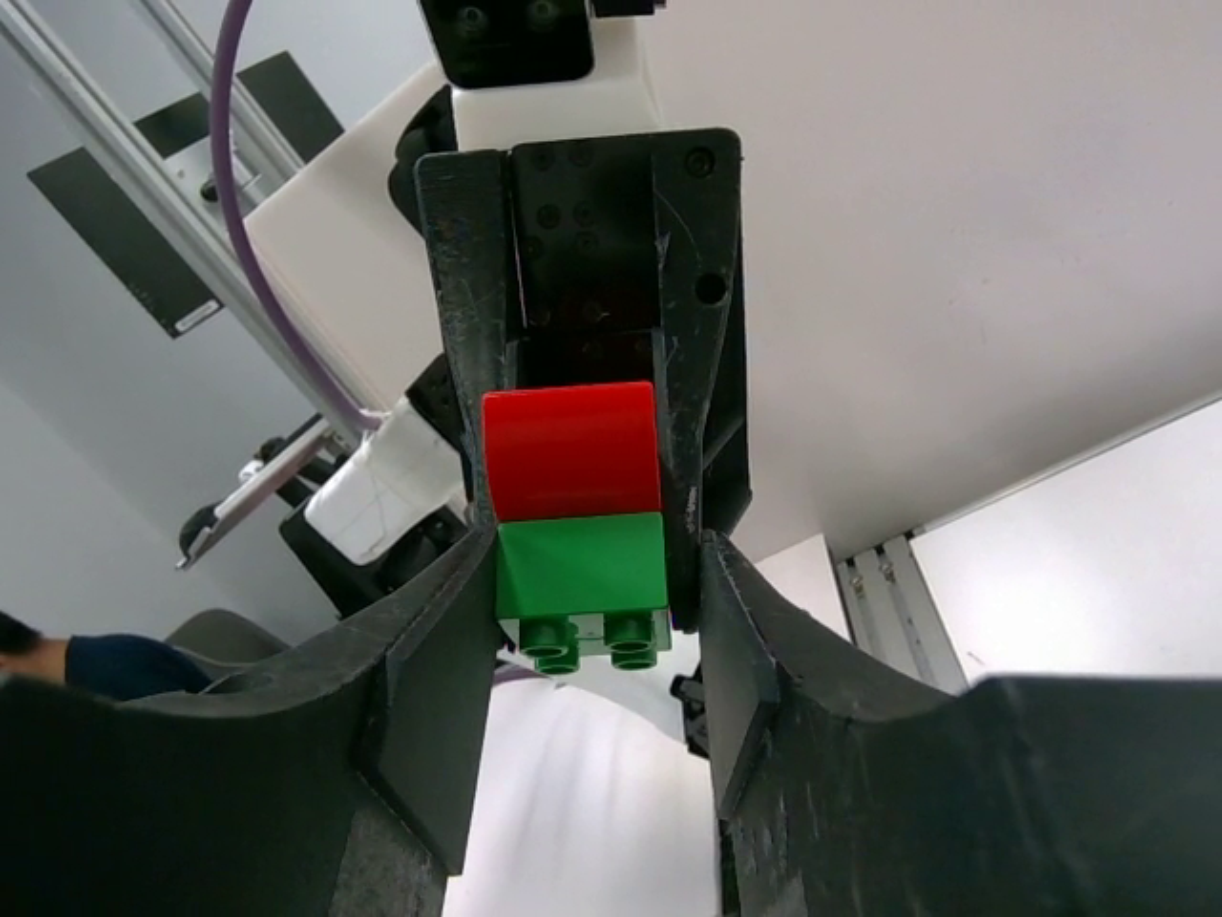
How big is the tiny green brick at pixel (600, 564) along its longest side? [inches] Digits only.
1.2
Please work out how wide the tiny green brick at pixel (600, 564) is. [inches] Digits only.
0.7
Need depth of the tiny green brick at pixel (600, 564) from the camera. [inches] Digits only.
5.5
